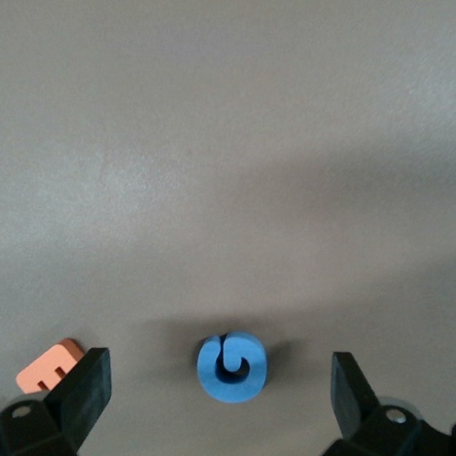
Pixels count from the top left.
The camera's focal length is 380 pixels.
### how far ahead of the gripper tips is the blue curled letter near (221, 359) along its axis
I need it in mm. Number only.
12

